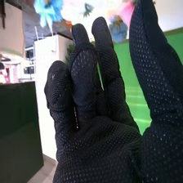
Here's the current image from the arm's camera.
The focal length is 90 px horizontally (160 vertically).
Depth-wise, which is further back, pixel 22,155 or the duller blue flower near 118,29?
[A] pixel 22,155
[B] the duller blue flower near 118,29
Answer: [A]
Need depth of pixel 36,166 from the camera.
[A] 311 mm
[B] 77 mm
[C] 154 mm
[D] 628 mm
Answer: [D]
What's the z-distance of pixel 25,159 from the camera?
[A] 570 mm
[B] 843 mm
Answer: [A]
